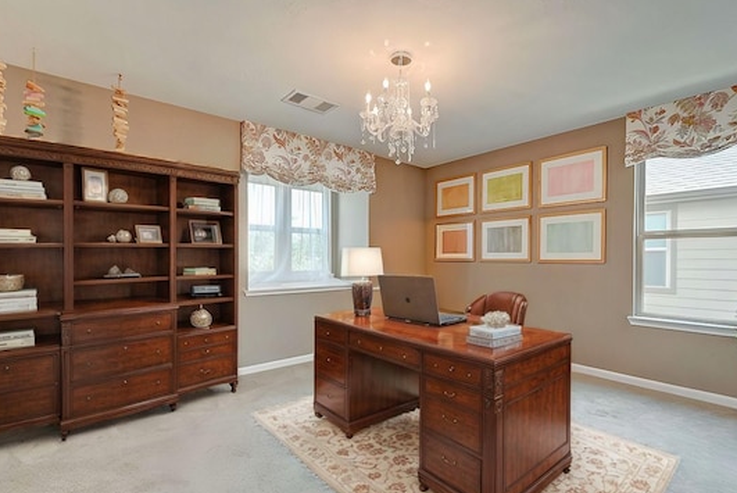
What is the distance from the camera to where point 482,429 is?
59.9 inches

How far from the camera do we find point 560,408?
6.11ft

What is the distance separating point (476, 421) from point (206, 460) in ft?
5.47

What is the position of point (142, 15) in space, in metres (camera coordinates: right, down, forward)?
(-1.24, -1.27, 2.23)

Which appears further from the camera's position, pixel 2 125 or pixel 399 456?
pixel 2 125

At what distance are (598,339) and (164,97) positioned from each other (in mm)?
4594

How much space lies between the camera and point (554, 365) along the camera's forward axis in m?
1.82

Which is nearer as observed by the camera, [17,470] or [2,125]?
[17,470]

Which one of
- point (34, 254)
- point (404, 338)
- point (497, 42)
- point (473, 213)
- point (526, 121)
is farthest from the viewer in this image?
point (473, 213)

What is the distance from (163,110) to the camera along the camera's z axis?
3436 millimetres

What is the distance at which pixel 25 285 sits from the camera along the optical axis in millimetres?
2862

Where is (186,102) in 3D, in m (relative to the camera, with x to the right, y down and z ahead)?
(-1.55, -1.24, 3.41)

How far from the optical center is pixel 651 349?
3149 mm

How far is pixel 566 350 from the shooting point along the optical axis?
1.90 meters

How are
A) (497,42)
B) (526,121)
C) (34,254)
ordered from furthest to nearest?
(526,121) → (34,254) → (497,42)

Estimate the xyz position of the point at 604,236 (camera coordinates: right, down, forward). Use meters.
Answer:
(2.35, -0.09, 3.49)

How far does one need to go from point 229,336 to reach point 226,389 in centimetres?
52

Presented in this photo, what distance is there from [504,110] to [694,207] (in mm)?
1856

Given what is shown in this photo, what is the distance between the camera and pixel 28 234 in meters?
2.66

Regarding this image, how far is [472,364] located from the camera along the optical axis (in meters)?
1.57

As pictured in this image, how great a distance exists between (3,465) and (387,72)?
3392mm

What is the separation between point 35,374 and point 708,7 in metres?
4.49
